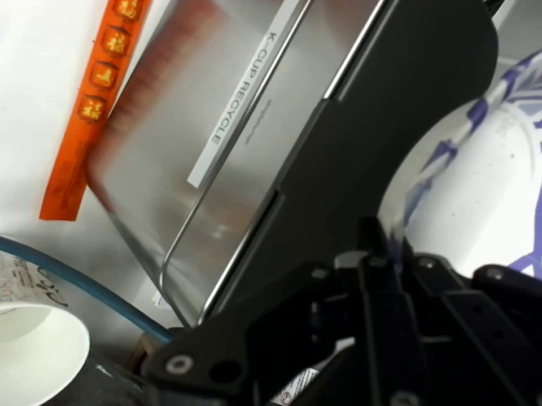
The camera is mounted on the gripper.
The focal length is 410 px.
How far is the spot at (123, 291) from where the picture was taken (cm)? approx. 42.9 centimetres
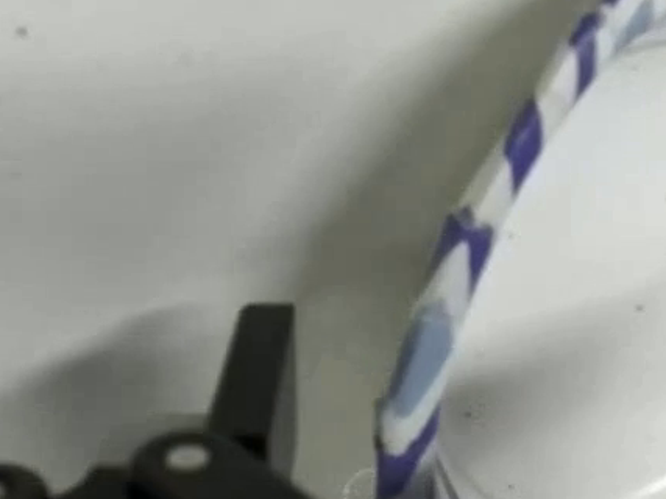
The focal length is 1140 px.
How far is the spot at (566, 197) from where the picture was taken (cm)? approx. 19.8 centimetres
